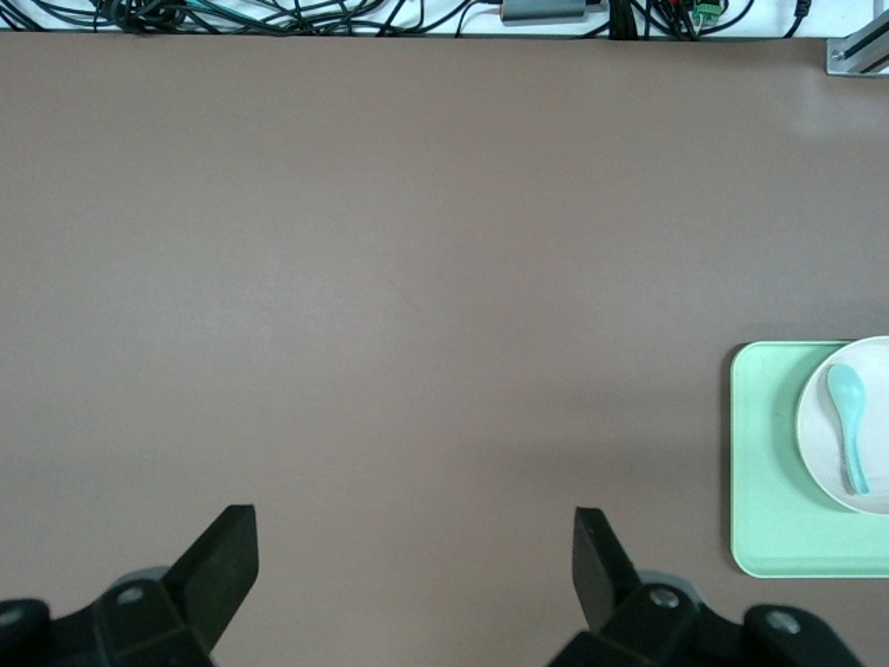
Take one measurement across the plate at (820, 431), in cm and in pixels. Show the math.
Physical size: about 17.5 cm
Edge pixels: (842, 348), (842, 503)
Size in the image = 503 - 348 = 155 px
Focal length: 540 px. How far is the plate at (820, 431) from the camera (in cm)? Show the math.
Depth = focal length * physical size / size in the image = 540 * 17.5 / 155 = 61.0 cm
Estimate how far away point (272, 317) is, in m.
0.611
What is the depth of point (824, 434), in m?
0.605
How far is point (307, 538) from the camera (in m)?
0.605
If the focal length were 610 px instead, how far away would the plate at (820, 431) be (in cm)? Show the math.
Depth = focal length * physical size / size in the image = 610 * 17.5 / 155 = 68.9 cm
